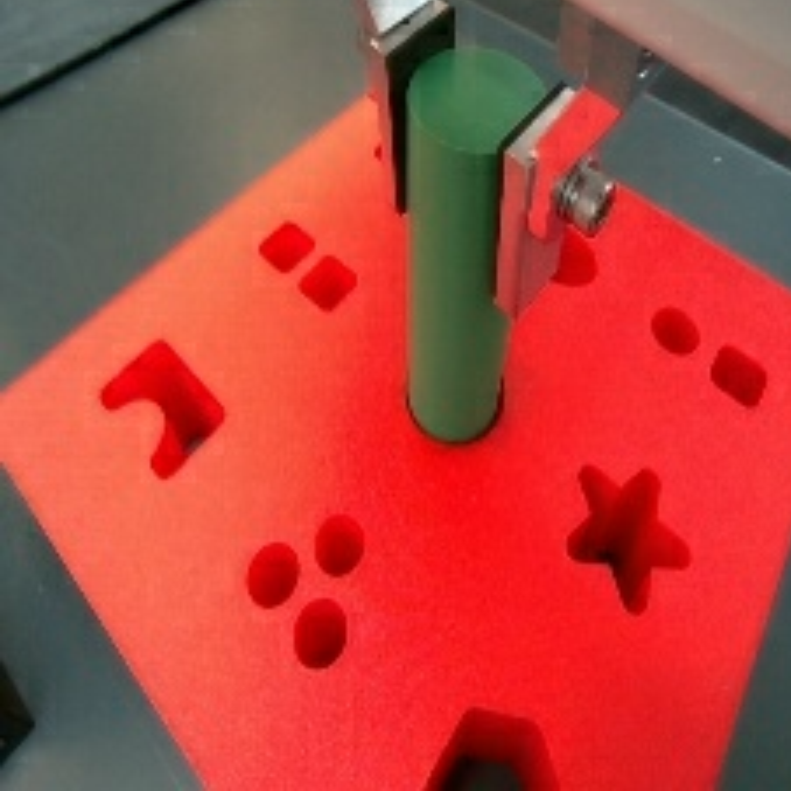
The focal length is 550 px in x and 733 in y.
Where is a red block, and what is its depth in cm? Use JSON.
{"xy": [313, 589], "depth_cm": 15.7}
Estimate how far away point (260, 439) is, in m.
0.181
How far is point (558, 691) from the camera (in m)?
0.146
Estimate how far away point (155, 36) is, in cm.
40.6
